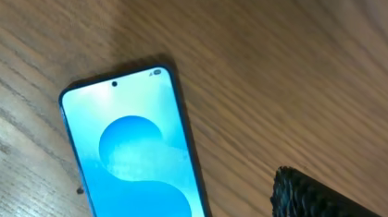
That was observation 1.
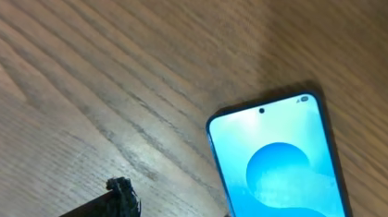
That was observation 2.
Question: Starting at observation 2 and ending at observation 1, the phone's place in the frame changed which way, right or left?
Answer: Left.

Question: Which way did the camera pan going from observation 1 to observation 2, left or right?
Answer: Left.

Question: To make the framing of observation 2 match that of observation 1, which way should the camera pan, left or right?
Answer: Right.

